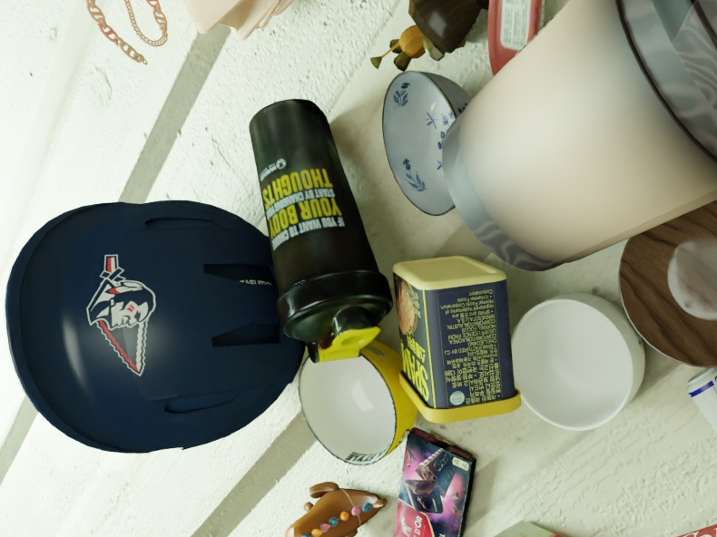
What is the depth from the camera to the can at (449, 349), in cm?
66.3
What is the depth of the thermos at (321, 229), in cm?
70.8
